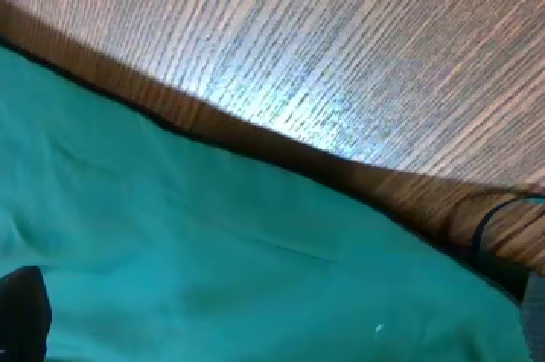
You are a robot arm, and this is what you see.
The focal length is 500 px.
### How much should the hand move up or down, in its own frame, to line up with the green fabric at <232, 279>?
down by 3.8 inches

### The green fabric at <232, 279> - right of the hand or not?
nope

